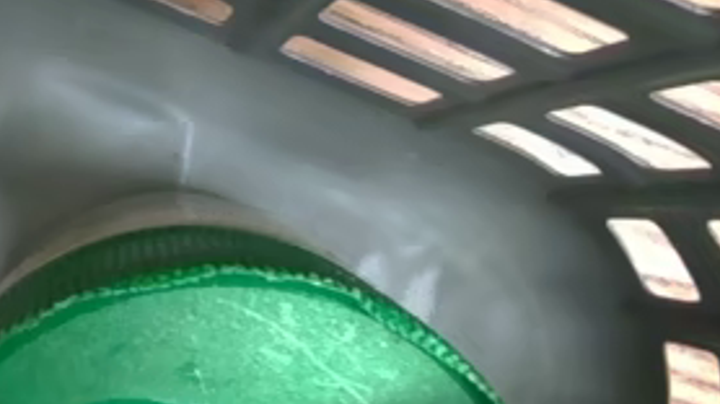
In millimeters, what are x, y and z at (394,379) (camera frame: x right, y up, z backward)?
(3, -16, -79)

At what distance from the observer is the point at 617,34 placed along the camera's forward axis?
0.091 meters

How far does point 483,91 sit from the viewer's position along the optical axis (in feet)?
0.406

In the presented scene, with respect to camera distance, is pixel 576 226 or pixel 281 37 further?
pixel 576 226

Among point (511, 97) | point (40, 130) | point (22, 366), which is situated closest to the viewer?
point (22, 366)

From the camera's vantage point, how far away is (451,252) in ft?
0.547

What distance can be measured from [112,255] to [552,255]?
0.105m

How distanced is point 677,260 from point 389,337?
0.087 m

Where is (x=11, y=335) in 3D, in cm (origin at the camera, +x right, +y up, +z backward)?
(-3.0, -1.2, -6.9)

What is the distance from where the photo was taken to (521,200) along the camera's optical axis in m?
0.161

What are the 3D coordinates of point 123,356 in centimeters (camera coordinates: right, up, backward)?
(-2.1, -1.4, -7.2)

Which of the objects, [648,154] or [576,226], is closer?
[648,154]

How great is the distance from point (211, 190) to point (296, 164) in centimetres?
1.7

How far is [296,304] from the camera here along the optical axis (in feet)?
0.250

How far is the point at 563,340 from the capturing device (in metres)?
0.172

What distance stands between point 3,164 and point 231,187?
0.042 m

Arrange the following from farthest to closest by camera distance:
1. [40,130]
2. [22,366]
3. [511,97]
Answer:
[40,130]
[511,97]
[22,366]

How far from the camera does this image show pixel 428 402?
8.0cm

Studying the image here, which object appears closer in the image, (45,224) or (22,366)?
(22,366)

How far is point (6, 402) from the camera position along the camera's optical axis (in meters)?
0.069

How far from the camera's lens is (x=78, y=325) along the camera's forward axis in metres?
0.070

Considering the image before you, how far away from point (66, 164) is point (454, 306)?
7.9cm

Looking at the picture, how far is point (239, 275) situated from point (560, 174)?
0.088 meters
